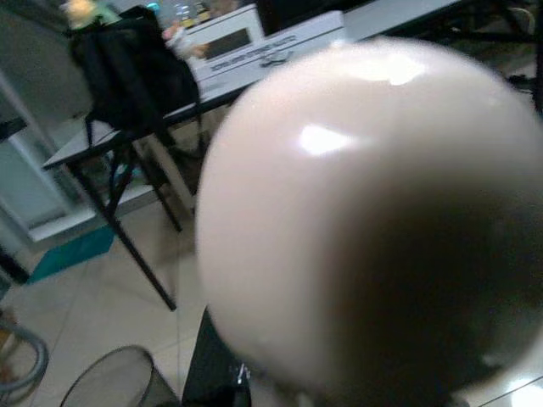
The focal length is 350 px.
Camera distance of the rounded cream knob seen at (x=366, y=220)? About 5.7 centimetres.
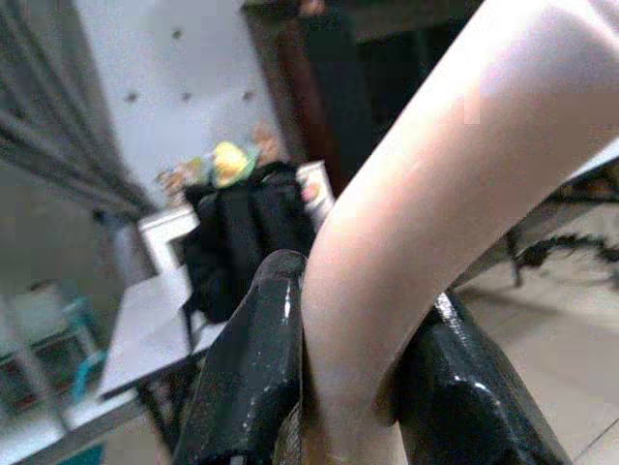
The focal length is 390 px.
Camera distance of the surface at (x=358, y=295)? About 5.9 centimetres.
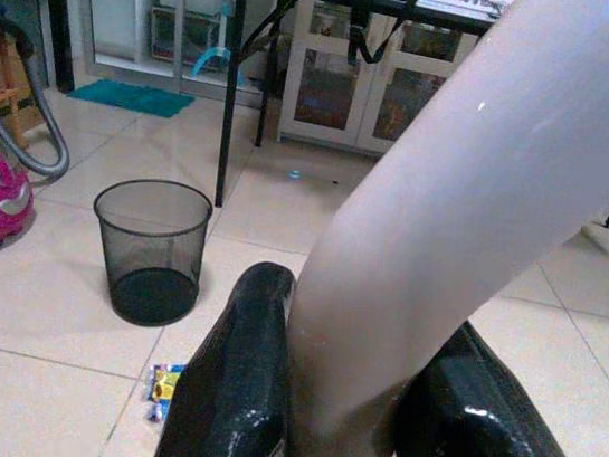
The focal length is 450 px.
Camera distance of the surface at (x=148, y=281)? About 86.3 centimetres.
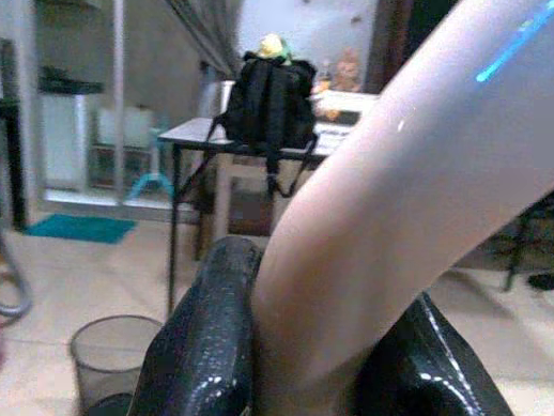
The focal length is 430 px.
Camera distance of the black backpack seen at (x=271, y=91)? About 109.5 centimetres.
